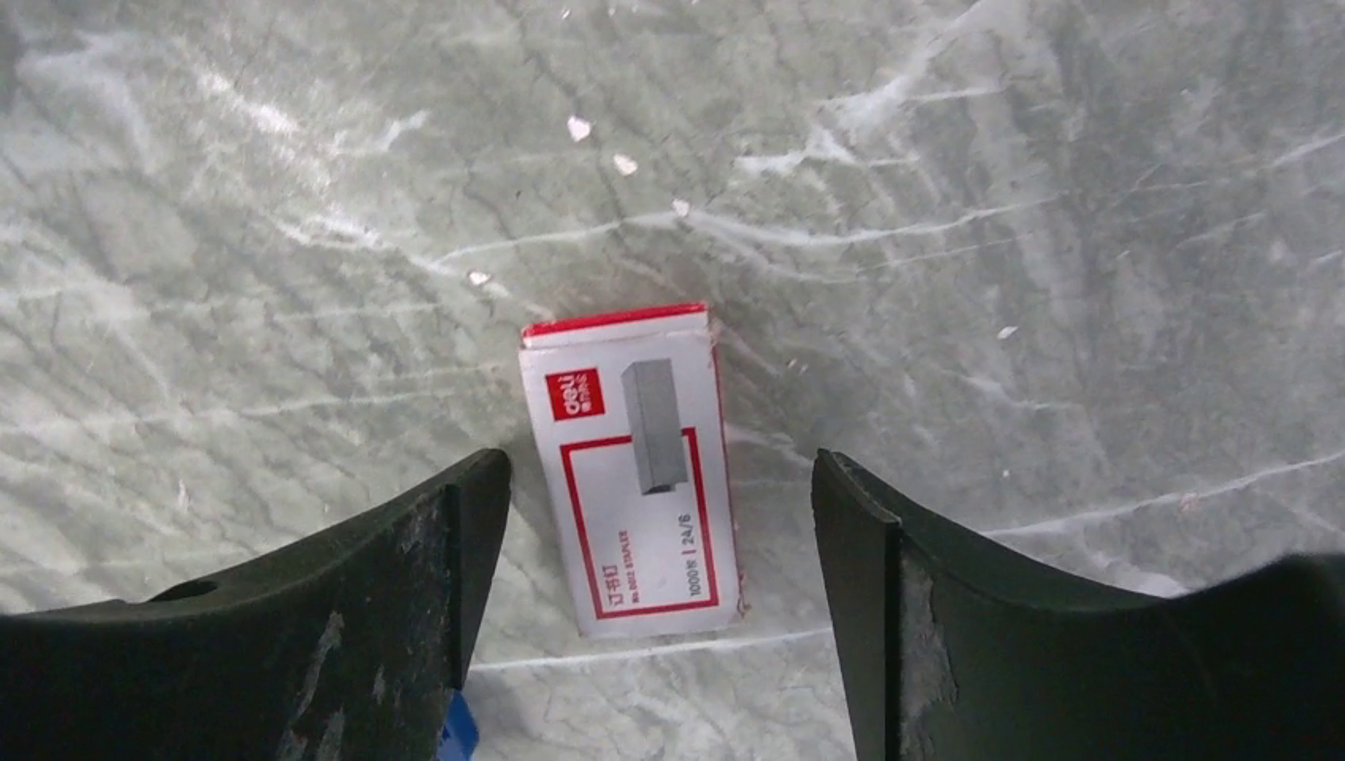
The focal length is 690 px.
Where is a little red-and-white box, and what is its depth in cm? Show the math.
Position in the image: (619, 368)
Endpoints: (548, 485), (725, 463)
Span in the image = √((725 − 548)² + (485 − 463)²) = 178 px
True span ≈ 3.6 cm
Depth = focal length × true span ÷ span in the image = 690 × 3.6 ÷ 178 = 14.0 cm
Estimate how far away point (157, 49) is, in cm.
12.1
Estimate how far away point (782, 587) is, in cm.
16.9
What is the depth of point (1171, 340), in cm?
14.9
